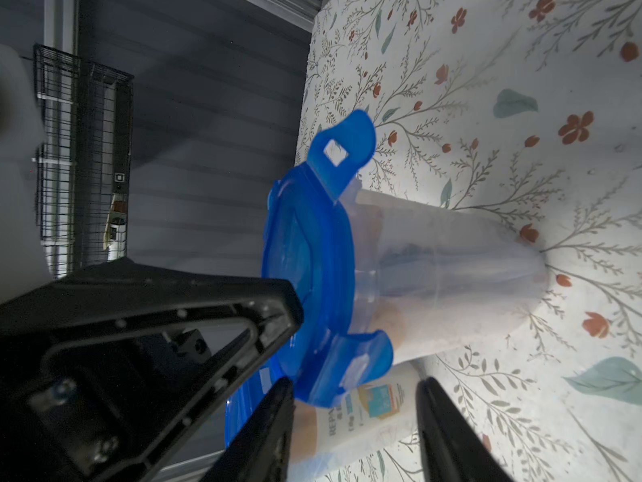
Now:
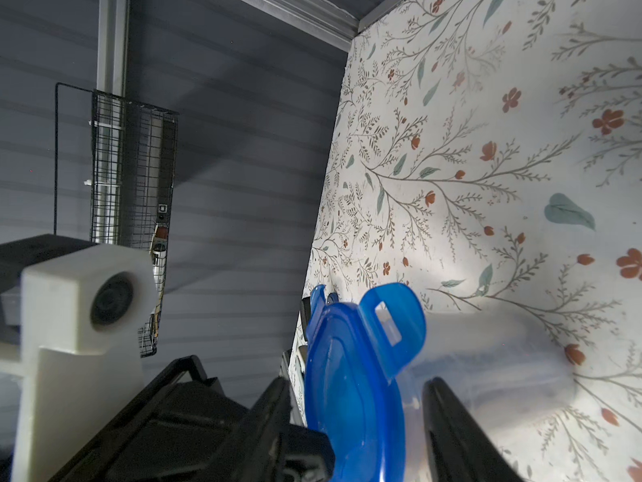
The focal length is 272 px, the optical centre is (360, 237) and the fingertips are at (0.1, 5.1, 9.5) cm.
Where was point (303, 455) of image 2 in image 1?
[257, 298]
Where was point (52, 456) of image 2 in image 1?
out of view
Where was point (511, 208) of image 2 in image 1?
[465, 119]
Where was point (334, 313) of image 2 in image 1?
[290, 184]
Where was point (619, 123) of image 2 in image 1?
[551, 7]
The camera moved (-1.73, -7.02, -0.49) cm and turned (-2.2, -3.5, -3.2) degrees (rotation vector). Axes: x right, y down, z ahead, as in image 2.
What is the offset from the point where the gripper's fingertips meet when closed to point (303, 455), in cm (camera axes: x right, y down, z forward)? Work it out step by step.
Same point in image 1: (257, 298)
Lens distortion: small
With the camera's turn undone = (257, 298) rotated by (2.2, 3.5, 3.2) degrees = (273, 281)
Disparity in y = 281 - 455 = -174 px
Pixels from centre = 281 - 237 = 44 px
Depth = (focal length * move down - pixels from centre * move ahead) / disparity = (272 * (-7.02) - 44 * (-0.49)) / (-174) = (-1909.44 - (-21.56)) / (-174) = -1887.88 / (-174) = 10.8 cm
Right of the camera ≈ -2.3 cm
Down from the camera ≈ 8.1 cm
From the fingertips = (right, down, depth) - fingertips = (-2.3, 8.1, 10.8) - (0.1, 5.1, 9.5) = (-2.4, 3.0, 1.3) cm
Between the fingers? no
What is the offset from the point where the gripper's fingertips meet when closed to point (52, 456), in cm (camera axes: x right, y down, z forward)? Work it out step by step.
Same point in image 1: out of view, so can't triangulate
Depth by eye ≈ 9.8 cm
Right of the camera ≈ -11.1 cm
Down from the camera ≈ 7.4 cm
From the fingertips = (right, down, depth) - fingertips = (-11.1, 7.4, 9.8) - (0.1, 5.1, 9.5) = (-11.2, 2.3, 0.3) cm
Between the fingers? no
